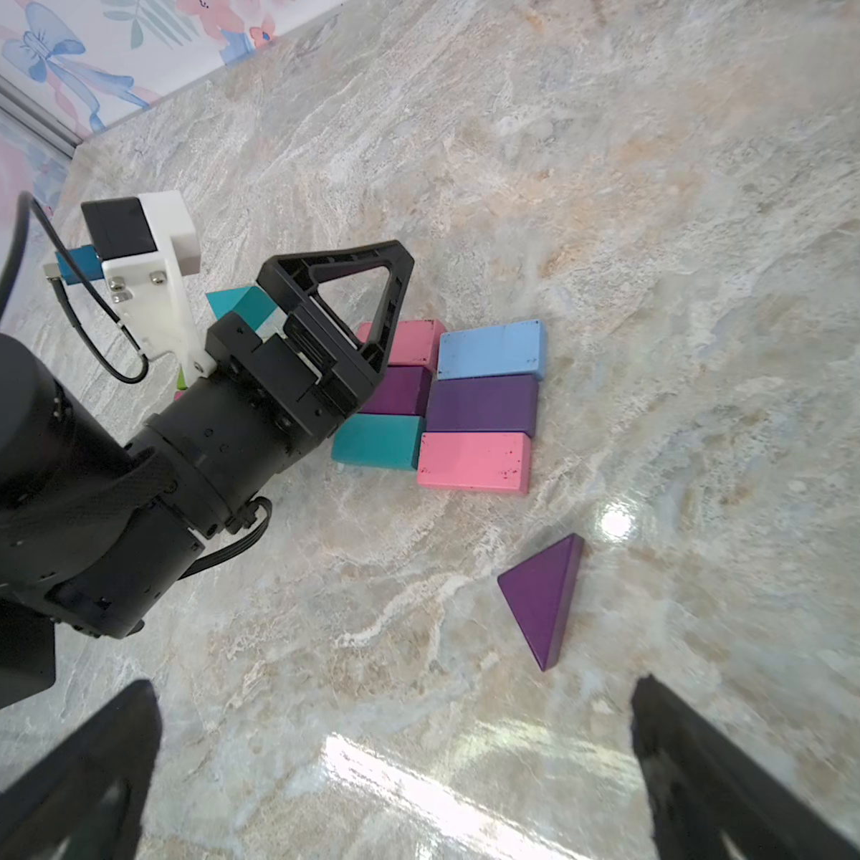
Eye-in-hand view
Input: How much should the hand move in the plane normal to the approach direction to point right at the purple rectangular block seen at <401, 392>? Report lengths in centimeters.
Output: Left: 0.3 centimeters, then down: 2.7 centimeters
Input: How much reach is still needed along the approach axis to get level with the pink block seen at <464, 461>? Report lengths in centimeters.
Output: 17.0 centimeters
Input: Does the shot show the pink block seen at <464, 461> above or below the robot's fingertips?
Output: Above
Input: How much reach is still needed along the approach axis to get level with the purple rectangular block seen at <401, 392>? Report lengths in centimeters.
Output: 21.6 centimeters
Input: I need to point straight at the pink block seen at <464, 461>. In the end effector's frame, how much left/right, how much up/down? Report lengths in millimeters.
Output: Right: 32 millimeters, then down: 46 millimeters
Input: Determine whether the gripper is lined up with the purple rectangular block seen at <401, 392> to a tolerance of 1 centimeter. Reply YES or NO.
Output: NO
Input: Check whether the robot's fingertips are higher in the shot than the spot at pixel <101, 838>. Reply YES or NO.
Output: YES
